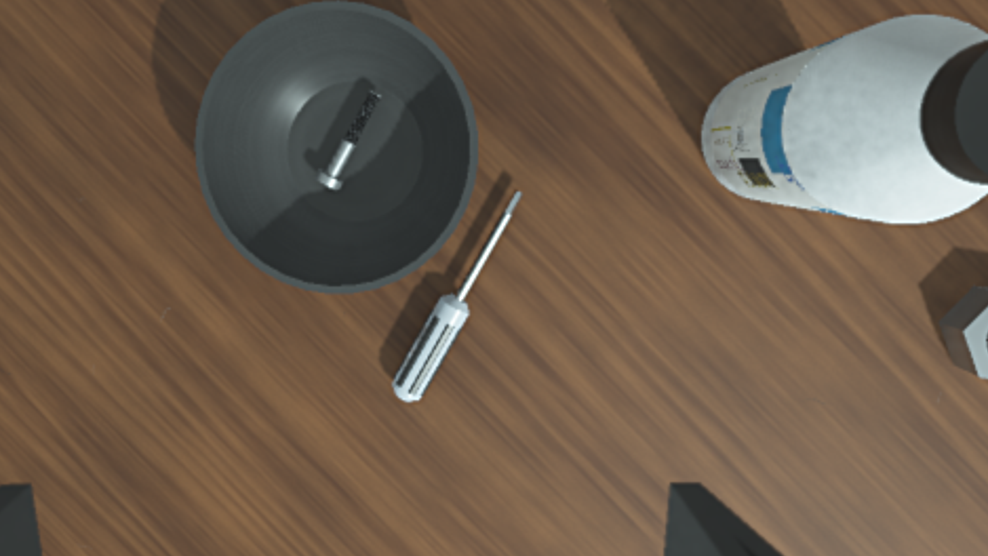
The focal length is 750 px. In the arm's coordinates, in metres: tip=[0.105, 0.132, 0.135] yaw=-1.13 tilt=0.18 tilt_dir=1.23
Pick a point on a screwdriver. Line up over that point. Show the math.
Screwdriver: pixel (445, 323)
Spot straight below the gripper: (465, 275)
Offset right in the image ≈ -0.007 m
Offset up in the image ≈ -0.018 m
Image right, in the arm's axes = (cos(yaw), sin(yaw)) = (cos(-1.13), sin(-1.13)) = (0.427, -0.904)
Image up, in the arm's axes = (-sin(yaw), cos(yaw)) = (0.904, 0.427)
Move = offset right · image right + offset up · image up = -0.007 · (0.427, -0.904) + (-0.018) · (0.904, 0.427) = (-0.019, -0.001) m
Goal = tip + move = (0.105, 0.132) + (-0.019, -0.001) = (0.086, 0.131) m
Distance to move = √((-0.019)² + (-0.001)²) = 0.019 m
Lined up to begin with (within 0.02 m)? 0.019 < 0.02, so yes
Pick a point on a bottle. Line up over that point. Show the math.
Bottle: pixel (868, 123)
Spot straight below the gripper: (465, 275)
Offset right in the image ≈ 0.101 m
Offset up in the image ≈ 0.056 m
Image right, in the arm's axes = (cos(yaw), sin(yaw)) = (cos(-1.13), sin(-1.13)) = (0.427, -0.904)
Image up, in the arm's axes = (-sin(yaw), cos(yaw)) = (0.904, 0.427)
Move = offset right · image right + offset up · image up = 0.101 · (0.427, -0.904) + 0.056 · (0.904, 0.427) = (0.094, -0.067) m
Goal = tip + move = (0.105, 0.132) + (0.094, -0.067) = (0.199, 0.065) m
Distance to move = √(0.094² + (-0.067)²) = 0.115 m
Lined up to begin with (within 0.02 m)? 0.115 ≥ 0.02, so no
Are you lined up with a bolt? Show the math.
Bolt: pixel (346, 146)
Spot straight below the gripper: (465, 275)
Offset right in the image ≈ -0.047 m
Offset up in the image ≈ 0.054 m
Image right, in the arm's axes = (cos(yaw), sin(yaw)) = (cos(-1.13), sin(-1.13)) = (0.427, -0.904)
Image up, in the arm's axes = (-sin(yaw), cos(yaw)) = (0.904, 0.427)
Move = offset right · image right + offset up · image up = -0.047 · (0.427, -0.904) + 0.054 · (0.904, 0.427) = (0.029, 0.066) m
Goal = tip + move = (0.105, 0.132) + (0.029, 0.066) = (0.134, 0.198) m
Distance to move = √(0.029² + 0.066²) = 0.072 m
Lined up (within 0.02 m)? 0.072 ≥ 0.02, so no
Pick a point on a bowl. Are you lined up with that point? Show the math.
Bowl: pixel (302, 125)
Spot straight below the gripper: (465, 275)
Offset right in the image ≈ -0.069 m
Offset up in the image ≈ 0.063 m
Image right, in the arm's axes = (cos(yaw), sin(yaw)) = (cos(-1.13), sin(-1.13)) = (0.427, -0.904)
Image up, in the arm's axes = (-sin(yaw), cos(yaw)) = (0.904, 0.427)
Move = offset right · image right + offset up · image up = -0.069 · (0.427, -0.904) + 0.063 · (0.904, 0.427) = (0.027, 0.089) m
Goal = tip + move = (0.105, 0.132) + (0.027, 0.089) = (0.132, 0.221) m
Distance to move = √(0.027² + 0.089²) = 0.093 m
Lined up (within 0.02 m)? 0.093 ≥ 0.02, so no
